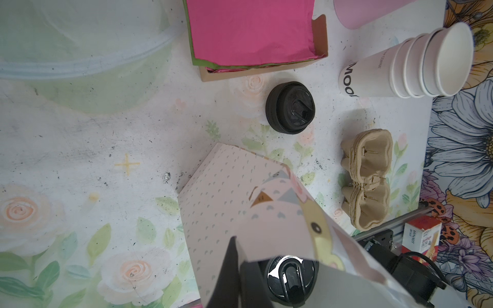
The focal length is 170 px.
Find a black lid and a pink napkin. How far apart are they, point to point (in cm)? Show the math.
Black lid: pixel (290, 105), depth ≈ 30.3 cm
Pink napkin: pixel (252, 32), depth ≈ 25.6 cm
Gap in the image plane ≈ 11.3 cm
Depth gap = 30.3 − 25.6 = 4.7 cm
Distance = √(gap in the image plane² + depth gap²) = √(11.3² + 4.7²) = 12.2 cm
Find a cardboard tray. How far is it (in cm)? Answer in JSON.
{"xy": [319, 23], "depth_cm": 28.8}
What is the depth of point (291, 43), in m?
0.286
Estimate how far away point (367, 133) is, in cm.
37.3
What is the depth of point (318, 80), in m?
0.360
